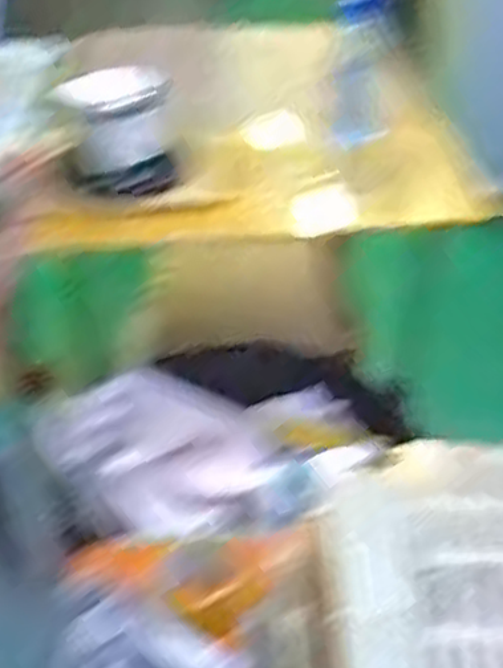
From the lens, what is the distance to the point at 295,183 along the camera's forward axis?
1701mm

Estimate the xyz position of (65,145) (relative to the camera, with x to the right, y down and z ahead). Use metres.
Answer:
(-0.267, -0.269, 1.328)

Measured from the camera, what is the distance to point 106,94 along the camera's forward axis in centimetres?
136.1

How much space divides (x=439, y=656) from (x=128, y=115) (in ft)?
2.974

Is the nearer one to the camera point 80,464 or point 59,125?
point 80,464

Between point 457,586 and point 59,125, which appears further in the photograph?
point 59,125

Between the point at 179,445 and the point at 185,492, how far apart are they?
2.53 inches

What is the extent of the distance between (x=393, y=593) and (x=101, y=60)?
2.122m

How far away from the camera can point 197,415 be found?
1252 millimetres

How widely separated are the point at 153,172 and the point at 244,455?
0.451 metres

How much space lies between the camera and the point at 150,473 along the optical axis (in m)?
1.154

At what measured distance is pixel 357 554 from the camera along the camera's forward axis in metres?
0.779

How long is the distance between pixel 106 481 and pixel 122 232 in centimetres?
42.4

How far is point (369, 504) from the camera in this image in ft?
2.839

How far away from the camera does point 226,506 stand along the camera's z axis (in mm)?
1079

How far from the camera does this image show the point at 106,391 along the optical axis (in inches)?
46.54

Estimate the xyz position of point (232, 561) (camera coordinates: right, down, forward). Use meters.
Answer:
(-0.022, 0.266, 1.035)

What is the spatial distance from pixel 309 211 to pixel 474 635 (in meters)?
1.076

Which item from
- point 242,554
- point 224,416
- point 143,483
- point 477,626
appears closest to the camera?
point 477,626

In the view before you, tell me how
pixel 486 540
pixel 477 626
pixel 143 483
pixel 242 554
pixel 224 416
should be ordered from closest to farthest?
pixel 477 626 < pixel 486 540 < pixel 242 554 < pixel 143 483 < pixel 224 416

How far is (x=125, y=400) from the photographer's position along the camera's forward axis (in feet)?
3.883

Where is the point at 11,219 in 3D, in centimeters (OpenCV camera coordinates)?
(-35.9, -17.0, 137.2)

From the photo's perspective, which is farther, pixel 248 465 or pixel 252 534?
pixel 248 465
